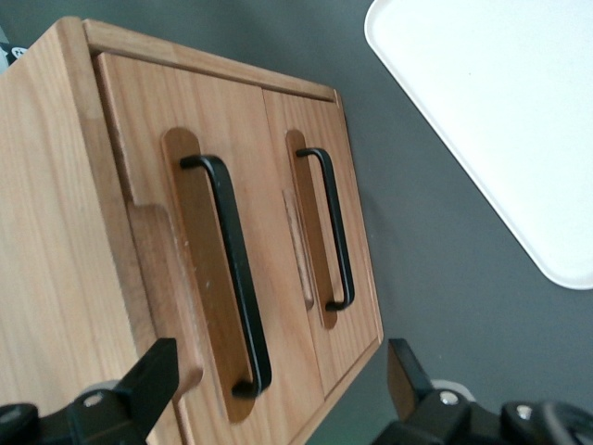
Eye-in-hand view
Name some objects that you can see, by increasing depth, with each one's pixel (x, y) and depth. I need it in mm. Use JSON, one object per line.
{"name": "wooden cabinet", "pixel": [118, 146], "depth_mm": 209}
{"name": "white tray", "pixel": [506, 85], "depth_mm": 363}

